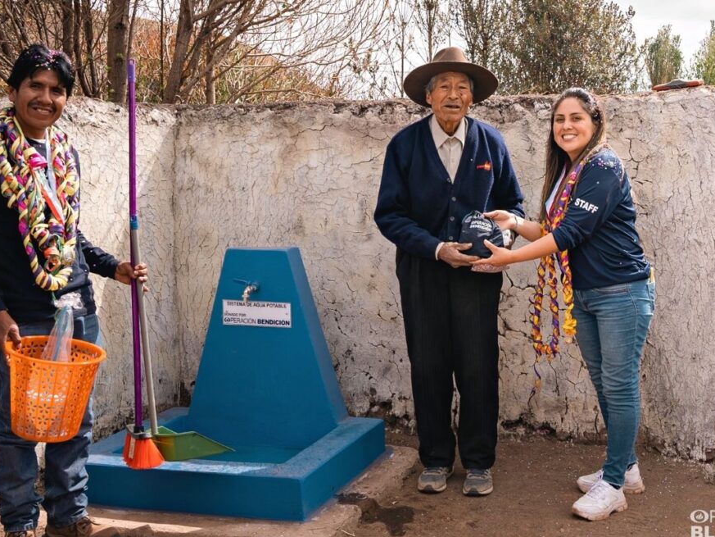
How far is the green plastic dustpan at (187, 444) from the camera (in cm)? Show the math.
Endpoints: (152, 438), (233, 450)
Physical size ~ 35.6 cm
Apparent size = sqrt((233 - 152)**2 + (450 - 438)**2) = 82 px
Focal length ~ 920 px
Distance = focal length * physical size / apparent size = 920 * 35.6 / 82 = 399.4 cm
